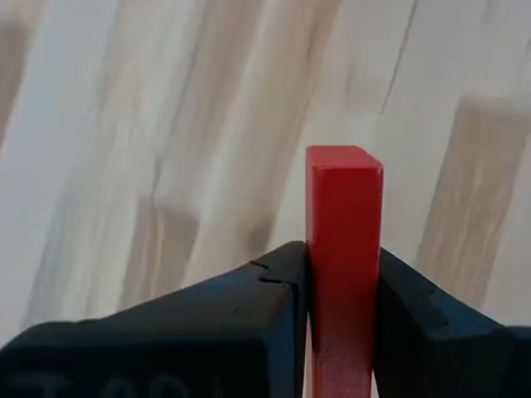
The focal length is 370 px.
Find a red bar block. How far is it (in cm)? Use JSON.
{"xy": [343, 169], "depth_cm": 7.3}
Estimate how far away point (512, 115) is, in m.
0.228
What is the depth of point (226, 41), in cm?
22.8
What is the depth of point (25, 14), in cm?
22.8
